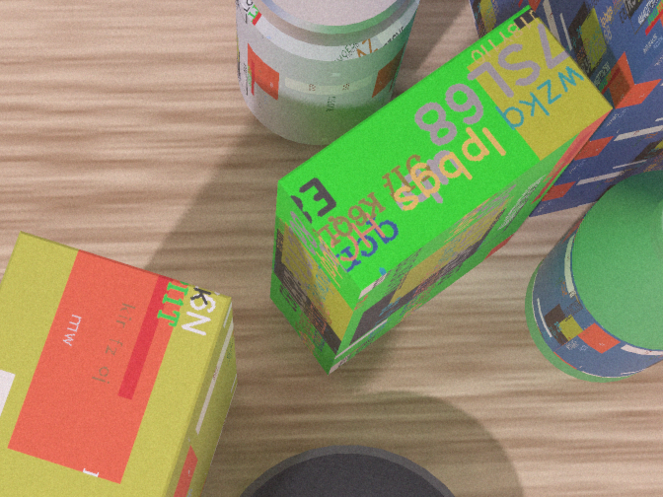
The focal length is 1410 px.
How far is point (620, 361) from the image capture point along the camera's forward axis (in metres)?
0.499

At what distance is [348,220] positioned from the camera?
0.382m

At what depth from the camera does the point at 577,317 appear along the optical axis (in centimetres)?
48.4

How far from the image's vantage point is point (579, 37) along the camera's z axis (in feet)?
1.472

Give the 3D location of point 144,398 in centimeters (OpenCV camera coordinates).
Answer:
(-4.8, 3.9, 36.2)

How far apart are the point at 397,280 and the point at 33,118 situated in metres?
0.211

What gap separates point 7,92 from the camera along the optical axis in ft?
1.846

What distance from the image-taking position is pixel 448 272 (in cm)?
50.2

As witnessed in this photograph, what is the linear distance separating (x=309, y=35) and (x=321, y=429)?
0.533 feet

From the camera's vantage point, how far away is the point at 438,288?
53.2 cm

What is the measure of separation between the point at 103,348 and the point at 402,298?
5.33 inches

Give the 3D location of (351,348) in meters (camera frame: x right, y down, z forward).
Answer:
(0.007, 0.036, 0.511)

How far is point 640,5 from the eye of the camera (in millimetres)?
390

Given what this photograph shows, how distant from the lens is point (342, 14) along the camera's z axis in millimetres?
449

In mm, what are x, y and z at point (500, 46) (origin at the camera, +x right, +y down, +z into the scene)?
(47, -57, 396)

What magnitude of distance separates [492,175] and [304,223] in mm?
54
